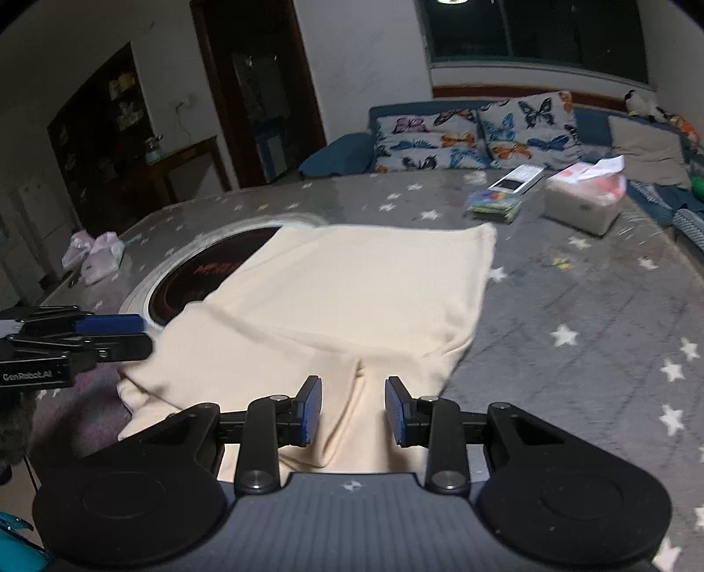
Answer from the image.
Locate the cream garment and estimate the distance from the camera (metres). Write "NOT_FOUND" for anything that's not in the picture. 352,299, 0.29 metres
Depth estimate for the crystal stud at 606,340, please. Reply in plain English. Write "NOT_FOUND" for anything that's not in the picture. NOT_FOUND
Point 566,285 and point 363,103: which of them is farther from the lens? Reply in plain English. Measured from the camera, the farther of point 566,285 and point 363,103 is point 363,103.
